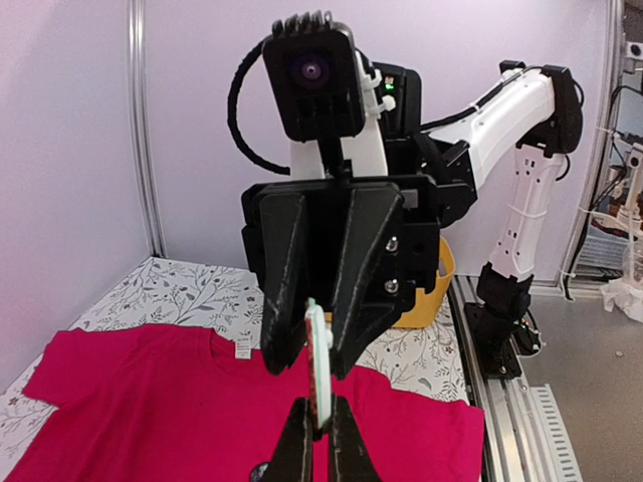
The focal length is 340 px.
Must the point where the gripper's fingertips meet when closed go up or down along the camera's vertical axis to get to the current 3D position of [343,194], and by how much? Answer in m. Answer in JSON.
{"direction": "up", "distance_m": 0.071}

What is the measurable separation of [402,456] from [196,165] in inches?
27.40

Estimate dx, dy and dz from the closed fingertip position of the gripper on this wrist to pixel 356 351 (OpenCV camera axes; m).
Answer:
(0.013, -0.010, 0.025)

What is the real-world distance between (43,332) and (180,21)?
69.4 centimetres

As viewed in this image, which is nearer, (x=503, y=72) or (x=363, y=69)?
(x=363, y=69)

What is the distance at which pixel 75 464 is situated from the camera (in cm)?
28.7

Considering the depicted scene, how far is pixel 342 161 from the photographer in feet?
0.579

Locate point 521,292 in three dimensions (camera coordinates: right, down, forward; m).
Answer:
(0.307, 0.085, 0.451)

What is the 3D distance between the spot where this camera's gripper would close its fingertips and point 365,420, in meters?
0.359

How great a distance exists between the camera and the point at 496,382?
449 mm

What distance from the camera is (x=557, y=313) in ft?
1.940

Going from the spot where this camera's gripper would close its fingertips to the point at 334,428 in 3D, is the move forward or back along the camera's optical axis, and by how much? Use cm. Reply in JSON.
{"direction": "back", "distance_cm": 2.0}

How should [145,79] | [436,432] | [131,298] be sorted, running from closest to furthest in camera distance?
[436,432] → [131,298] → [145,79]

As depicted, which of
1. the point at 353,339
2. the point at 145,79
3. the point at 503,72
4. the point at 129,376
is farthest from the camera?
the point at 145,79

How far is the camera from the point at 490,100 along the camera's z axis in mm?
303

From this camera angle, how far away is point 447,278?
1.718ft

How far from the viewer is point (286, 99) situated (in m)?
0.133

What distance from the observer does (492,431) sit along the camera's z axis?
1.208 feet

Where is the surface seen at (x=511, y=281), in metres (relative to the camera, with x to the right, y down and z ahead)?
(0.284, 0.066, 0.446)

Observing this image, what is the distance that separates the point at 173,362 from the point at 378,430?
1.050 feet

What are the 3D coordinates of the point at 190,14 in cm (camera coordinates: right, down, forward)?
(-27.8, -48.1, 60.0)

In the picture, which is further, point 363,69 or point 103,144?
point 103,144

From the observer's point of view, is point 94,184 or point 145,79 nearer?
point 94,184

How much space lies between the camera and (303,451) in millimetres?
65

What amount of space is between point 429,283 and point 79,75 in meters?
0.708

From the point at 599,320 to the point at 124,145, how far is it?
1132 millimetres

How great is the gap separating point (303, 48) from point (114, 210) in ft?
2.361
